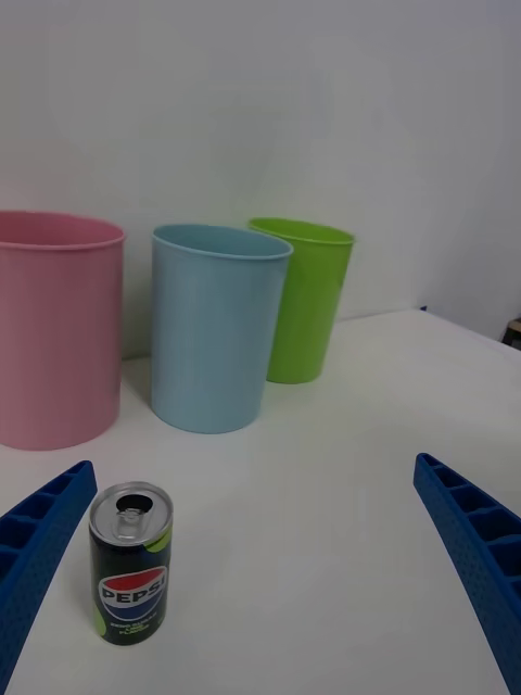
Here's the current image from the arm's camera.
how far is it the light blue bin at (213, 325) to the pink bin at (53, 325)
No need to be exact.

16 cm.

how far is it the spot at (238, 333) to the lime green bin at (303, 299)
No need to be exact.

16 cm.

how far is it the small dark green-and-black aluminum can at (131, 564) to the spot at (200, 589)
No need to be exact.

10 cm.

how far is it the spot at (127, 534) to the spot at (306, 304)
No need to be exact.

41 cm.

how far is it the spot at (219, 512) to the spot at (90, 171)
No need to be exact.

42 cm.

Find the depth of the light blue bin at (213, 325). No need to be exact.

46 cm.

